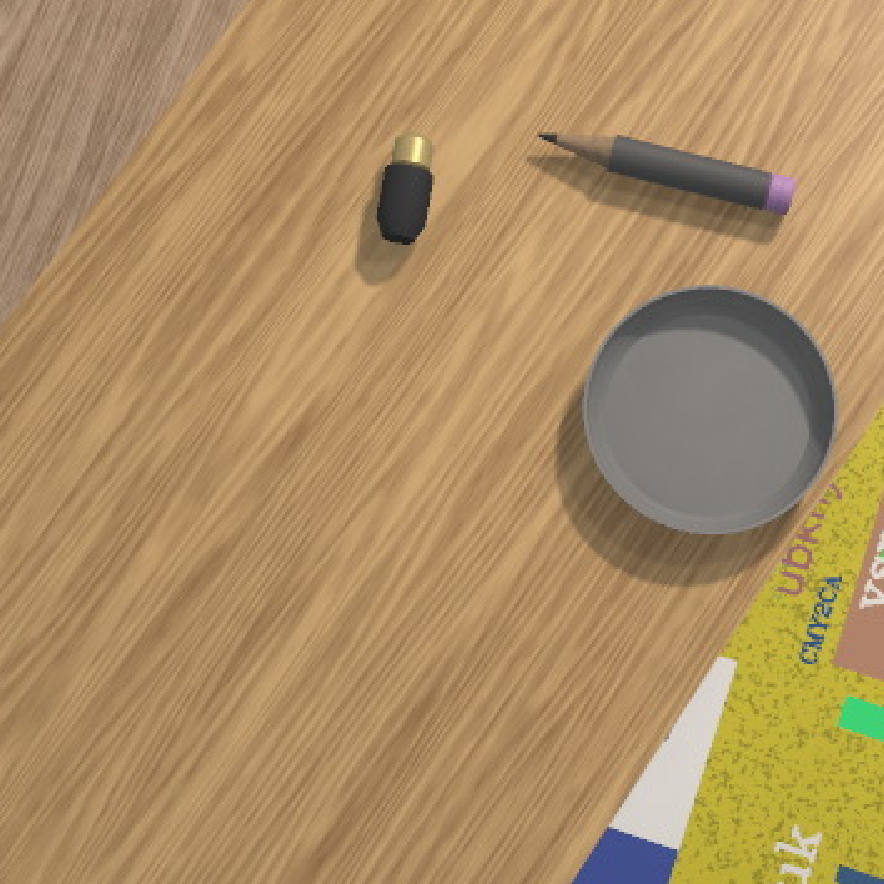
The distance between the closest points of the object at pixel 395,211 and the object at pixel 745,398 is 8.1 centimeters.
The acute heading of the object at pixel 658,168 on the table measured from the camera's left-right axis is 15 deg.
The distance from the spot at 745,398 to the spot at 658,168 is 9.2 centimeters.
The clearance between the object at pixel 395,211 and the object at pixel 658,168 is 4.0 centimeters.
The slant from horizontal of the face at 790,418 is 0 deg.
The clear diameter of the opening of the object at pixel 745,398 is 9.0 centimeters.
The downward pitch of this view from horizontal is 79 deg.
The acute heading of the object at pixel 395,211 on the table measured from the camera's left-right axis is 81 deg.
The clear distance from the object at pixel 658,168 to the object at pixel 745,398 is 3.6 centimeters.
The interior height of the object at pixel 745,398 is 1.2 centimeters.
